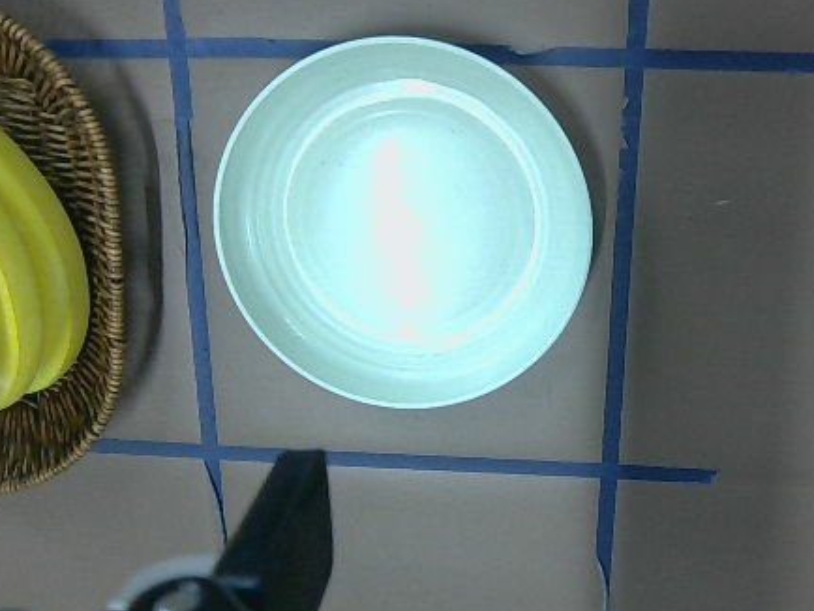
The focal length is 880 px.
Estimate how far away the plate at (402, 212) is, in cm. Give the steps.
Physical size ≈ 19.7 cm
Edges: (214, 223), (591, 223)
Size in pixels = 591 − 214 = 377 px
Depth = focal length × physical size ÷ size in pixels = 880 × 19.7 ÷ 377 = 46.0 cm
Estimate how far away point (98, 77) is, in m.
0.46
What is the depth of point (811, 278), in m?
0.47
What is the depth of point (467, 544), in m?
0.53
